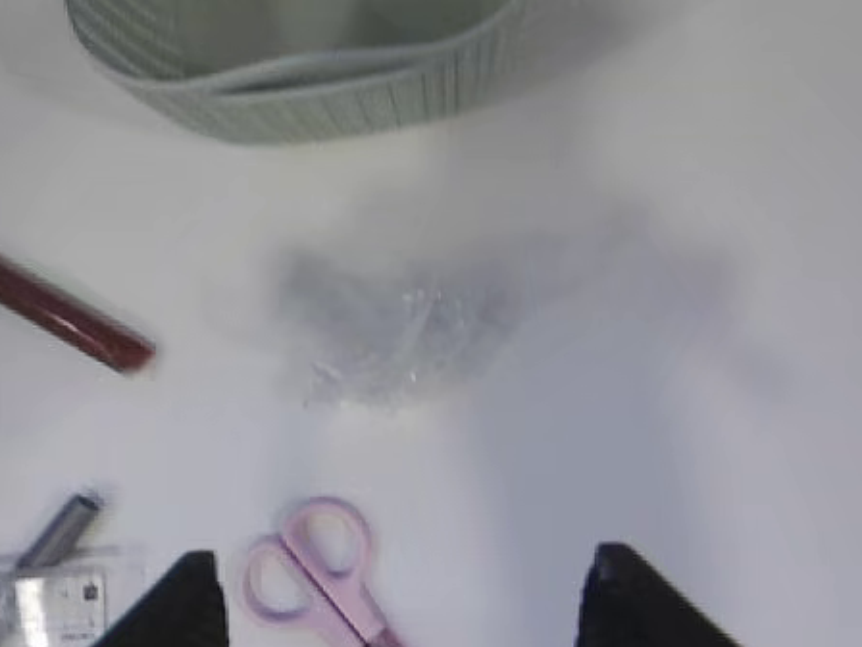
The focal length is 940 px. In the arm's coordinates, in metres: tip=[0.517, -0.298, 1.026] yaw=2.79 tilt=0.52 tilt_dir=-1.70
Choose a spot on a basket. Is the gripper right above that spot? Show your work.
Basket: at (297, 95)
Going straight down, the gripper lands at: (466, 495)
Error right in the picture: about -0.047 m
Error up in the picture: about 0.126 m
Picture right, in the arm's axes = (cos(yaw), sin(yaw)) = (cos(2.79), sin(2.79)) = (-0.939, 0.344)
Picture up, in the arm's axes = (-sin(yaw), cos(yaw)) = (-0.344, -0.939)
Move = error right * picture right + error up * picture up = -0.047 * (-0.939, 0.344) + 0.126 * (-0.344, -0.939) = (0.001, -0.134) m
Goal = tip + move = (0.517, -0.298) + (0.001, -0.134) = (0.518, -0.432) m
Distance to move = sqrt(0.001^2 + (-0.134)^2) = 0.134 m
Lined up (within 0.02 m)? 0.134 >= 0.02, so no
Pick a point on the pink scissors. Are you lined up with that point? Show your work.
Pink scissors: at (366, 646)
Going straight down, the gripper lands at: (466, 495)
Error right in the picture: about -0.036 m
Error up in the picture: about -0.054 m
Picture right, in the arm's axes = (cos(yaw), sin(yaw)) = (cos(2.79), sin(2.79)) = (-0.939, 0.344)
Picture up, in the arm's axes = (-sin(yaw), cos(yaw)) = (-0.344, -0.939)
Move = error right * picture right + error up * picture up = -0.036 * (-0.939, 0.344) + (-0.054) * (-0.344, -0.939) = (0.052, 0.038) m
Goal = tip + move = (0.517, -0.298) + (0.052, 0.038) = (0.569, -0.260) m
Distance to move = sqrt(0.052^2 + 0.038^2) = 0.064 m
Lined up (within 0.02 m)? 0.064 >= 0.02, so no
